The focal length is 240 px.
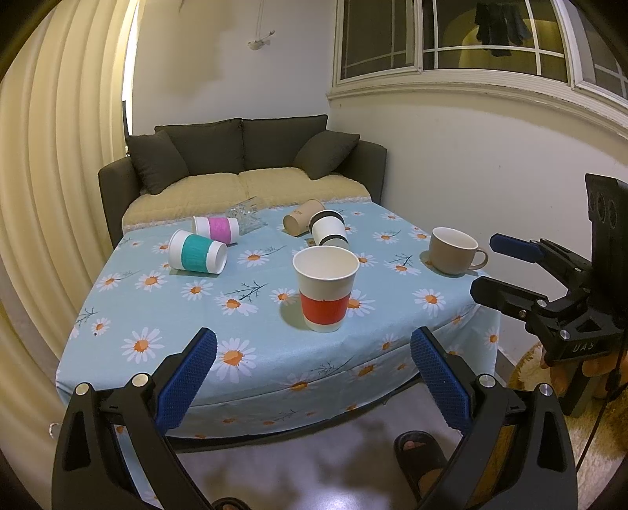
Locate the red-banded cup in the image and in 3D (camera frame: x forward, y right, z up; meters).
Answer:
[324,290], at (0.255, 0.011, -0.030)

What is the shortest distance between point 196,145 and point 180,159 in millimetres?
135

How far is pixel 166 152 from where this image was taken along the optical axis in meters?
0.96

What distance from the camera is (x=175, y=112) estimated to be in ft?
3.75

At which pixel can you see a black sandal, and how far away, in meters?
(422, 456), 0.399 meters

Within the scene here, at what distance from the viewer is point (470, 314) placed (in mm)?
413

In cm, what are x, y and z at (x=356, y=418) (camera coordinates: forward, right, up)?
(56.3, 11.5, -43.0)

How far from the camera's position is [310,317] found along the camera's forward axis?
29.1 centimetres

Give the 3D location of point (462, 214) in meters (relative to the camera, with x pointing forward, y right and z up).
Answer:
(0.764, 0.544, 0.177)

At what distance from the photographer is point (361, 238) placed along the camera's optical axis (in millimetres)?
546

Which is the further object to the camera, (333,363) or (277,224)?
(277,224)

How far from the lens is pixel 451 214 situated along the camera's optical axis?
81.4 centimetres

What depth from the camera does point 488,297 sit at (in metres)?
0.12

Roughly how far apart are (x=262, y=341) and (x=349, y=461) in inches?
18.12

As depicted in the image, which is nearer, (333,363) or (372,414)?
(333,363)

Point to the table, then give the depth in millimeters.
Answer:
[274,376], 258 millimeters

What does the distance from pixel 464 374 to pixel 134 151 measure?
1243 millimetres

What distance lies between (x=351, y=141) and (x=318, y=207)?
0.77 m

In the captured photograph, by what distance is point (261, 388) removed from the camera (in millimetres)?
258

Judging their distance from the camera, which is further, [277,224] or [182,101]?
[182,101]
